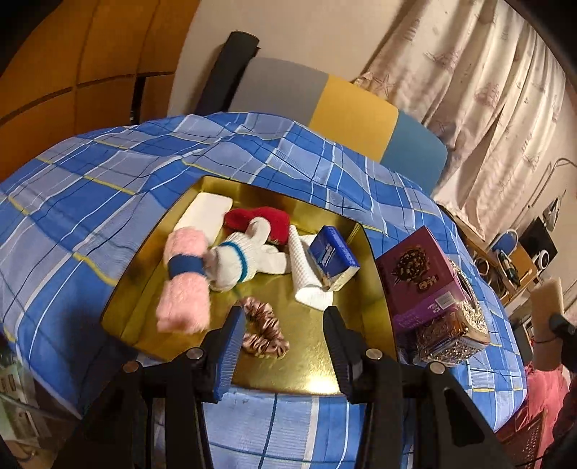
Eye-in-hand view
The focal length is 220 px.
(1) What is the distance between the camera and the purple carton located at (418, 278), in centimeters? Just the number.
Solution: 23.0
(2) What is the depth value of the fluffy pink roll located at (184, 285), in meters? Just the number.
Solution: 0.191
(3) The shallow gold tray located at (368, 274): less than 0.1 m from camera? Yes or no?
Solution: no
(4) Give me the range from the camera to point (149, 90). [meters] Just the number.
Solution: 0.776
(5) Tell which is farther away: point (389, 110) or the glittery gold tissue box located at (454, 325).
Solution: point (389, 110)
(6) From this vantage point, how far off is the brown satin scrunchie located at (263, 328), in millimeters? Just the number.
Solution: 211
